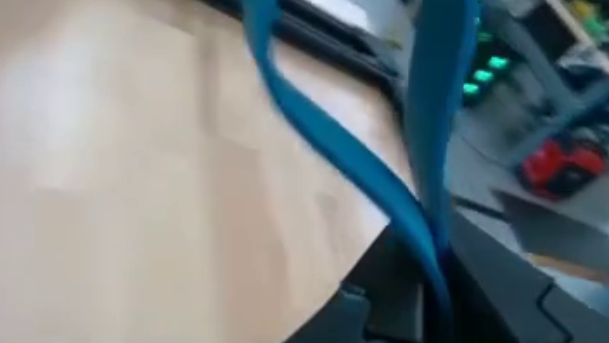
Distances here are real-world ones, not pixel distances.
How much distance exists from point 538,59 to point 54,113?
3.445 meters

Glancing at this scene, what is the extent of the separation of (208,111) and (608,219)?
425.2 cm

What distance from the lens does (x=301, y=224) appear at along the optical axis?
0.399 meters

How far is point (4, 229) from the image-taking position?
269mm

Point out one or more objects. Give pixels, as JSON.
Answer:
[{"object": "blue rubber band", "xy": [367, 45]}]

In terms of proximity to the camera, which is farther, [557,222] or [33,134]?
[557,222]

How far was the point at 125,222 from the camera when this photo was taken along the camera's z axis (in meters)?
0.310

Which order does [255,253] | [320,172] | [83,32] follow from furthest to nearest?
[320,172] → [83,32] → [255,253]

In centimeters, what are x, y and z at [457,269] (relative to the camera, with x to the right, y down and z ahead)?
(2.2, 1.4, 8.0)

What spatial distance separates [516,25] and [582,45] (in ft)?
1.676

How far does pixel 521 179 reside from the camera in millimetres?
3367

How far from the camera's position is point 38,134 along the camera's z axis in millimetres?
312

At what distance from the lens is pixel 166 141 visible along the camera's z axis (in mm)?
369

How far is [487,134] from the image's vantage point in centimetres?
353.9

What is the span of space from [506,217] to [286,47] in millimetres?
2622

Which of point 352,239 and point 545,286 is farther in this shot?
point 352,239

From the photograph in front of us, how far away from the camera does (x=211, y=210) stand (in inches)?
13.96

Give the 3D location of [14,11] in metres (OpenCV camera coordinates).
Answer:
(-0.176, -0.099, 0.359)
